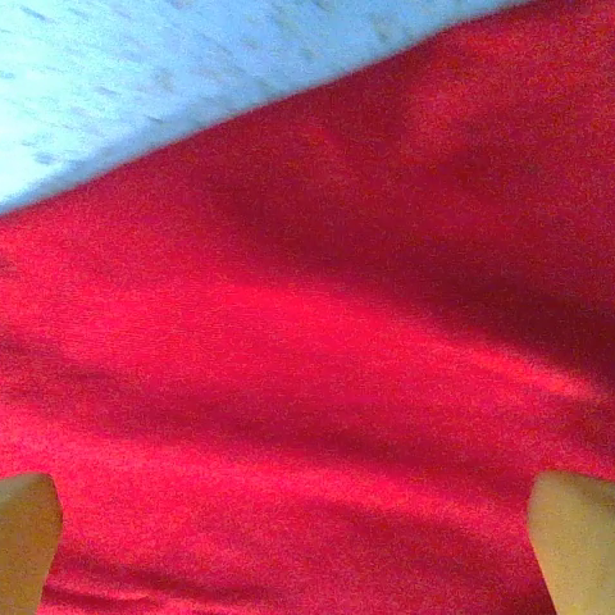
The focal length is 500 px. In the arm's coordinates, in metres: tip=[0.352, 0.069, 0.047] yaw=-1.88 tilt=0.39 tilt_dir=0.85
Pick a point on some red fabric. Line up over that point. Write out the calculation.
Red fabric: at (296, 351)
Where the gripper would land: (342, 410)
Error right in the picture ≈ -0.012 m
Error up in the picture ≈ 0.014 m
Picture right, in the arm's axes = (cos(yaw), sin(yaw)) = (cos(-1.88), sin(-1.88)) = (-0.304, -0.953)
Picture up, in the arm's axes = (-sin(yaw), cos(yaw)) = (0.953, -0.304)
Move = error right × picture right + error up × picture up = -0.012 × (-0.304, -0.953) + 0.014 × (0.953, -0.304) = (0.017, 0.007) m
Goal = tip + move = (0.352, 0.069) + (0.017, 0.007) = (0.369, 0.076) m
Distance to move = √(0.017² + 0.007²) = 0.018 m
Lined up before moving (within 0.02 m)? 0.018 < 0.02, so yes
